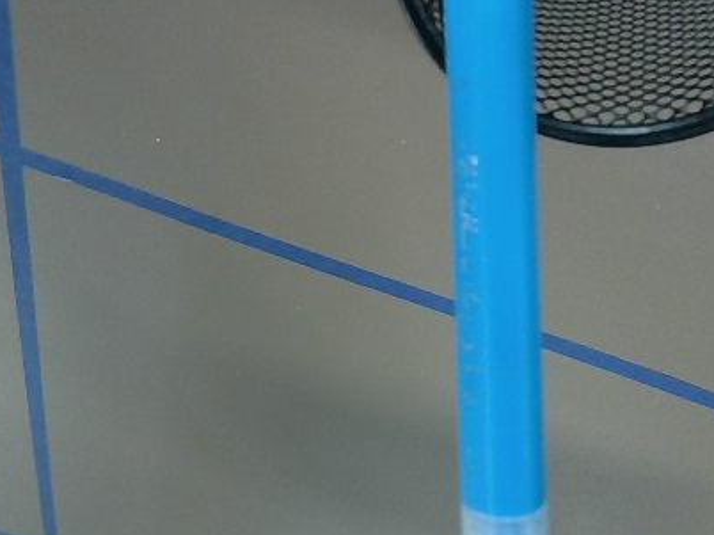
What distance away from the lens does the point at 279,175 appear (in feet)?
1.114

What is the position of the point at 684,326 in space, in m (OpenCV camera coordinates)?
(0.139, 0.025, 0.339)

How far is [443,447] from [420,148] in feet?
0.639

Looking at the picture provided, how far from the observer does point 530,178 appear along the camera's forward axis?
0.409 feet

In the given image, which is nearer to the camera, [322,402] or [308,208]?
[308,208]

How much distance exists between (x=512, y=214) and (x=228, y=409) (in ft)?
1.202

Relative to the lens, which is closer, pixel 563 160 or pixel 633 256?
pixel 563 160

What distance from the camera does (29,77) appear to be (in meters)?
0.338

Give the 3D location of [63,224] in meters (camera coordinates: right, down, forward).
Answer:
(-0.135, -0.020, 0.393)

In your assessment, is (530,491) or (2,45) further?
(2,45)

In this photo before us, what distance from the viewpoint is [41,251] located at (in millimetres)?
412

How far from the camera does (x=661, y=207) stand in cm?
30.2

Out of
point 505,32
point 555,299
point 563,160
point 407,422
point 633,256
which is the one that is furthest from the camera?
point 407,422

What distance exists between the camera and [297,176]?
338mm

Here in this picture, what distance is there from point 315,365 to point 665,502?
19.9cm

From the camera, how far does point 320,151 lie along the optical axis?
0.326m

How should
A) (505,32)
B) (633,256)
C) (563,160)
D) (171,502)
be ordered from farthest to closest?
1. (171,502)
2. (633,256)
3. (563,160)
4. (505,32)

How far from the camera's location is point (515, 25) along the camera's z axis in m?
0.120

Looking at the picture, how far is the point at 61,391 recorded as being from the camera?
49.6cm

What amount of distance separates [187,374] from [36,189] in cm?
12.8

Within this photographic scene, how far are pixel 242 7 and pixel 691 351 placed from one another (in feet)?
0.765

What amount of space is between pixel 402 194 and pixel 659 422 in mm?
173

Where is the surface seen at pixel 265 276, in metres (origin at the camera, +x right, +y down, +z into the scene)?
(-0.042, 0.004, 0.384)
